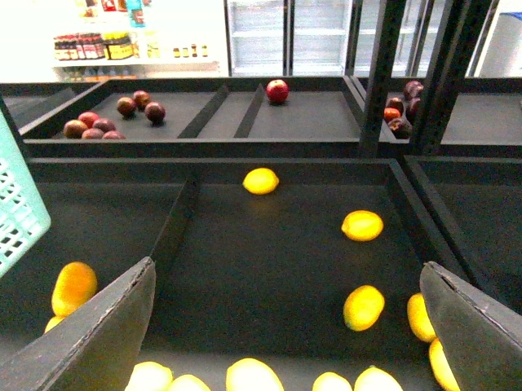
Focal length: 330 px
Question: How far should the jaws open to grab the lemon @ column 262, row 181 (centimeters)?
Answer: That'd be about 9.4 centimeters.

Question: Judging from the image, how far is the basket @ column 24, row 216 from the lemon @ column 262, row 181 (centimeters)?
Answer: Roughly 52.9 centimeters.

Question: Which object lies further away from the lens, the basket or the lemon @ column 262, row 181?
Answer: The lemon is further away.

